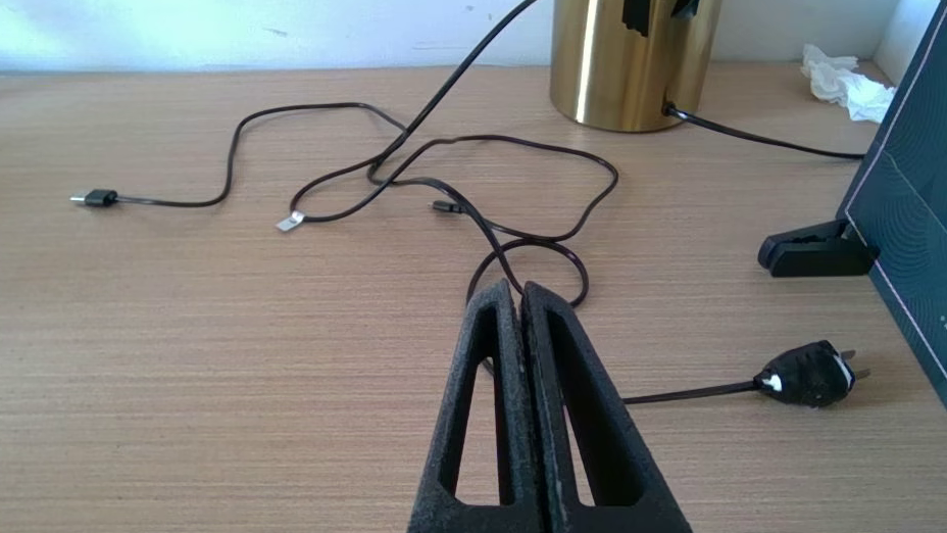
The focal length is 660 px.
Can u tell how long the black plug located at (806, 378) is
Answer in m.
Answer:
I'd put the black plug located at (806, 378) at 0.045 m.
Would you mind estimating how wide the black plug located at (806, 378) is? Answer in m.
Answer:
It measures about 0.031 m.
